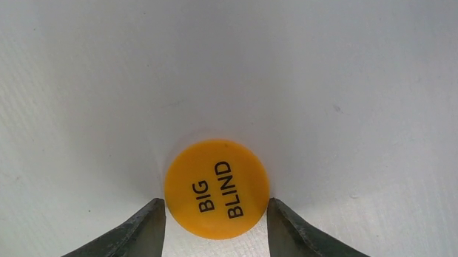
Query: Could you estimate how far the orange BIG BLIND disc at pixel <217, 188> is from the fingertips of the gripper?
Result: 1.3 cm.
